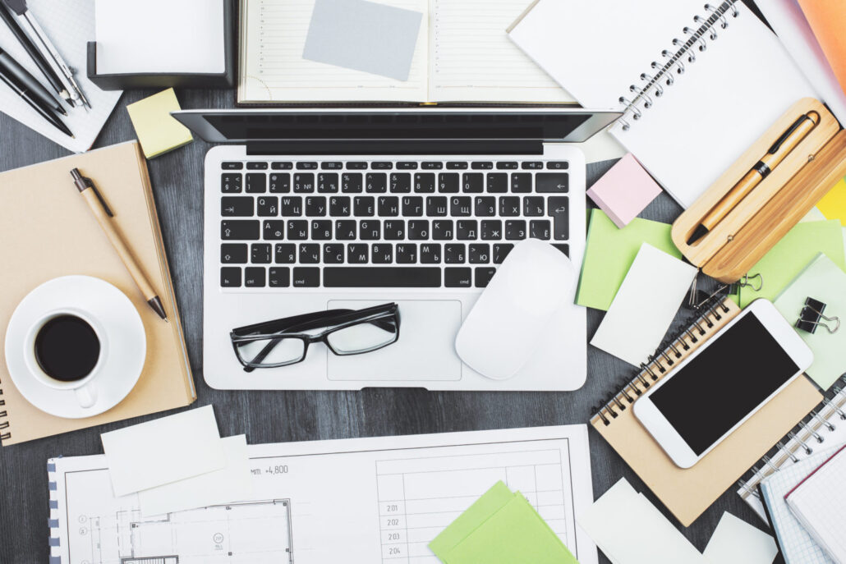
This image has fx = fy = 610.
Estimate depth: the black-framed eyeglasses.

507 mm

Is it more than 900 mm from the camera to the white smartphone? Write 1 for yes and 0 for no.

0

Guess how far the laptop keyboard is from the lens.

508 mm

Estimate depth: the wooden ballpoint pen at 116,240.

507 mm

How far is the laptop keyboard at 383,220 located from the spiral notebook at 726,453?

344 mm

